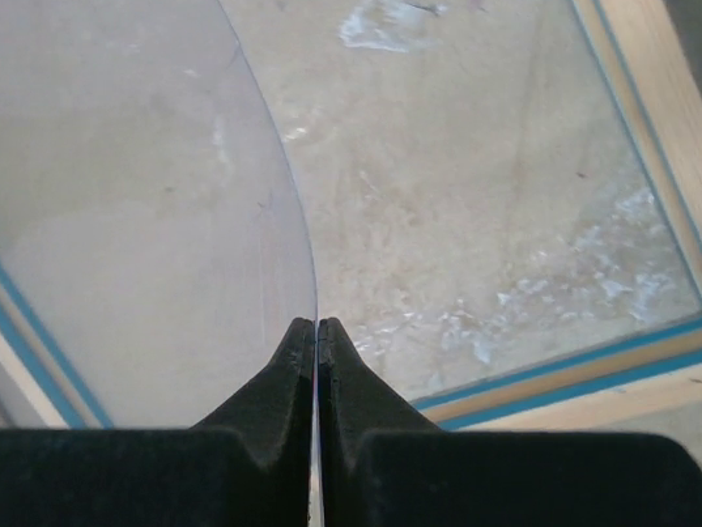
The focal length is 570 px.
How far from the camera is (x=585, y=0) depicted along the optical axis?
7.16 inches

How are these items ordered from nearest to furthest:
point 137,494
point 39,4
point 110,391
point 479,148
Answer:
point 137,494
point 479,148
point 39,4
point 110,391

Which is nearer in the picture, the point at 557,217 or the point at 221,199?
the point at 557,217

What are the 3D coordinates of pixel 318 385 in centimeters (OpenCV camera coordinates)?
(-0.6, 2.1, 10.0)

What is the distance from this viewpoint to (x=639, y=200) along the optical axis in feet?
0.659

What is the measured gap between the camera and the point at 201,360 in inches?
11.13

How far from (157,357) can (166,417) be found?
0.127 ft

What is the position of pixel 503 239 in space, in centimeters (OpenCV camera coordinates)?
(5.8, -0.9, 21.9)

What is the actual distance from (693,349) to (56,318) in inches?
11.74

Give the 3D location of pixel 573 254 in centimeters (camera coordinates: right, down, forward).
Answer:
(8.2, -0.3, 21.4)

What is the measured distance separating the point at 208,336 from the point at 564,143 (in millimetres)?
180

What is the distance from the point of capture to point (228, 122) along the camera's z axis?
0.231 meters

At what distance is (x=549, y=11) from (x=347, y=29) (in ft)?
0.224

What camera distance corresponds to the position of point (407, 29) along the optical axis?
0.200 metres

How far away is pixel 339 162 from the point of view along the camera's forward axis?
0.225m

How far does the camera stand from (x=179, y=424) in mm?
305

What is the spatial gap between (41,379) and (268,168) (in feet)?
0.669

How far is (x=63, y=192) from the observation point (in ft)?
0.877

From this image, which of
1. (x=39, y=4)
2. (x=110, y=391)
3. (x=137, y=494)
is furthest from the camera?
(x=110, y=391)

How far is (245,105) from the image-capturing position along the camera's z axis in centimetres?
22.6

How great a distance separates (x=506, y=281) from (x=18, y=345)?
0.273 metres

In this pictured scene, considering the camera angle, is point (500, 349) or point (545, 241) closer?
point (545, 241)

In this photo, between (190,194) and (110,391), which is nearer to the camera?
(190,194)
